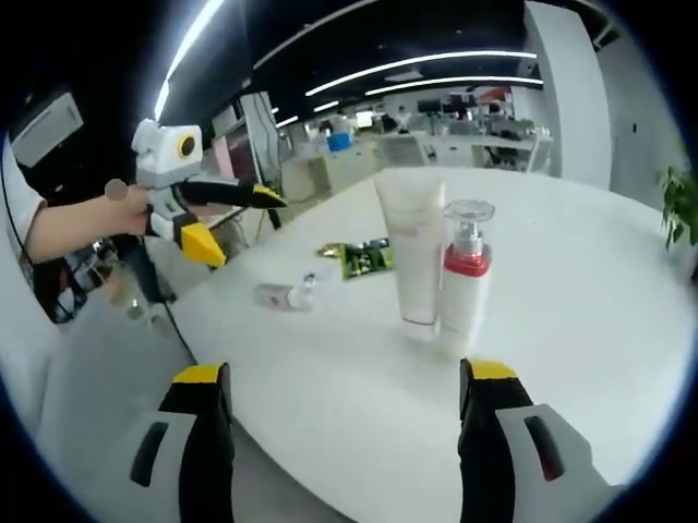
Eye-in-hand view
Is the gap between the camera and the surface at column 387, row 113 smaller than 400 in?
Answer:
Yes
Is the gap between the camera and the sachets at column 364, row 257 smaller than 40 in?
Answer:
Yes
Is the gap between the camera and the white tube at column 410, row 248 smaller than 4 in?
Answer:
No
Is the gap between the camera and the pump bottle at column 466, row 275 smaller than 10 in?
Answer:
Yes
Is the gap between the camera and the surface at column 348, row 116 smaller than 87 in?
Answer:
No
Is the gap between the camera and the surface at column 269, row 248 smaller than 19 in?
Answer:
No
